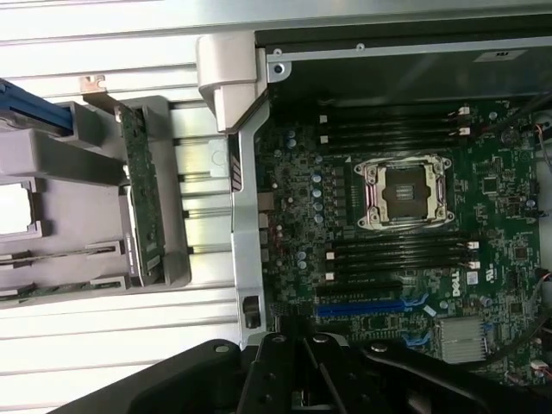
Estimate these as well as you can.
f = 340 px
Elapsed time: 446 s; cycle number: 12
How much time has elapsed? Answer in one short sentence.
The elapsed time is 446 s.
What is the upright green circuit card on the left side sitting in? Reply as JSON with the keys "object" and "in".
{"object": "green circuit card", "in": "grey tray"}
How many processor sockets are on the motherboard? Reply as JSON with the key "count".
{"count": 1}
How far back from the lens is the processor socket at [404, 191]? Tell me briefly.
35.0 centimeters.
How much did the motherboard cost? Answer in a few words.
Can't tell from the photo.
